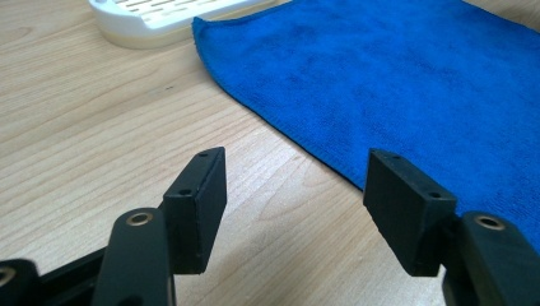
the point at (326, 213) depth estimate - 143 millimetres
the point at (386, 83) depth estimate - 209 millimetres
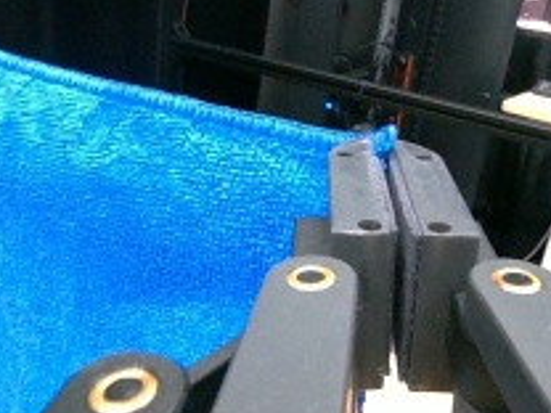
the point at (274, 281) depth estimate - 72 millimetres
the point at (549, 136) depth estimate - 971 millimetres
